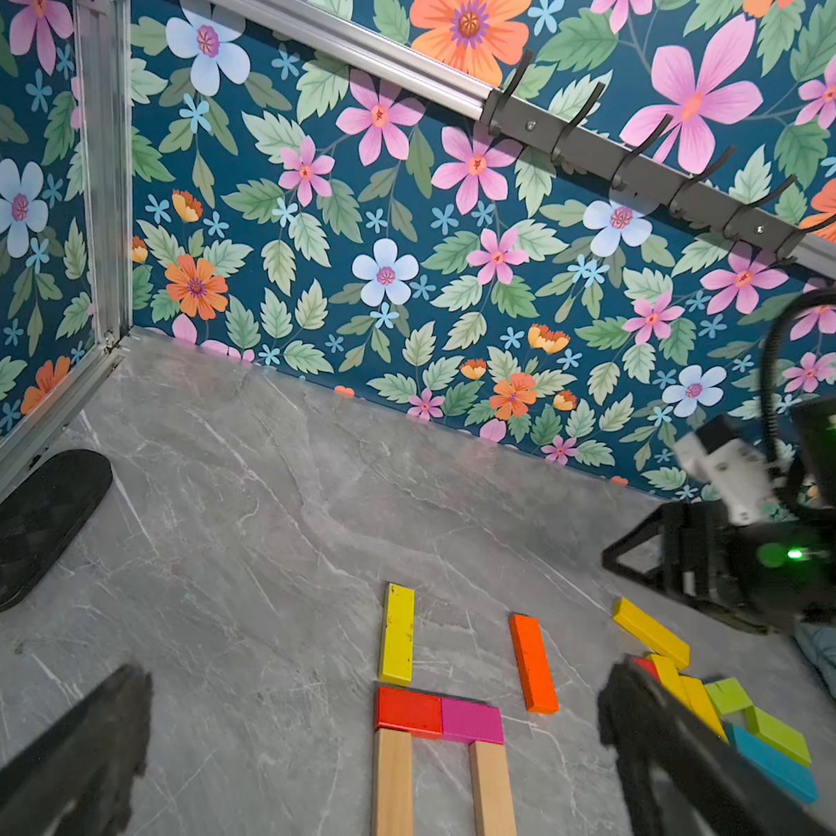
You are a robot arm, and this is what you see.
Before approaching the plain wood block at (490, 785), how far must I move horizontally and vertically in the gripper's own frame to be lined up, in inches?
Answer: right by 3.4 inches, then down by 13.5 inches
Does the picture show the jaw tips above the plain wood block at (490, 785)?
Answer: yes
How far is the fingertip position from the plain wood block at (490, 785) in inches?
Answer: 15.3 inches
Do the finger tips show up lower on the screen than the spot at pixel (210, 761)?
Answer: no
